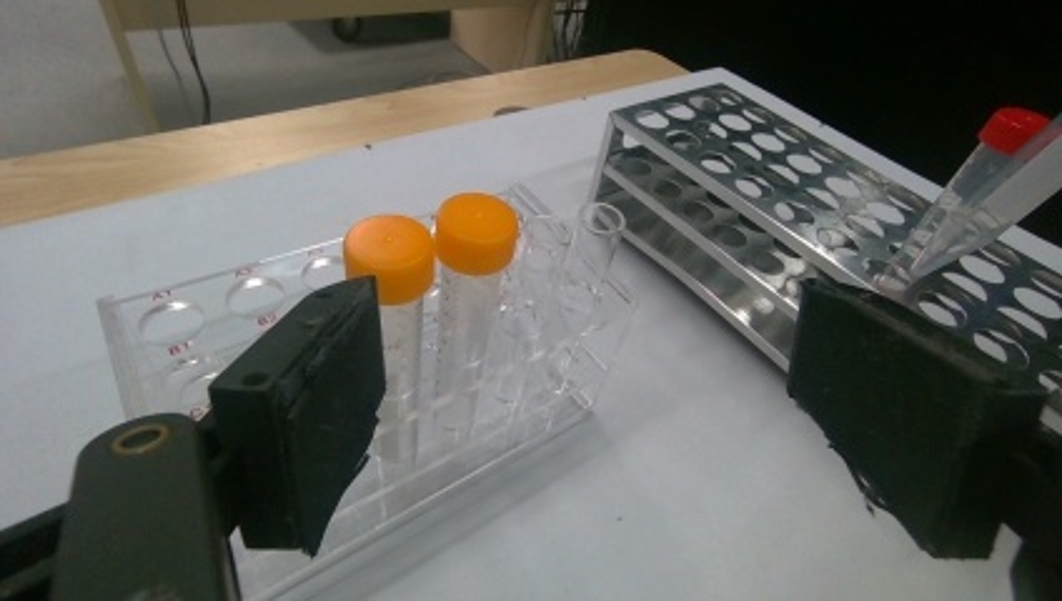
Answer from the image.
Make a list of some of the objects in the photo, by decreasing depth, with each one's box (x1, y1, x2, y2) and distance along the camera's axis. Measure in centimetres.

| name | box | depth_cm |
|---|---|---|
| metal test tube rack | [591, 83, 1062, 391] | 25.7 |
| clear plastic tube rack | [98, 185, 636, 598] | 21.5 |
| clear glass test tube | [436, 193, 518, 443] | 13.2 |
| clear glass test tube | [343, 215, 436, 478] | 12.4 |

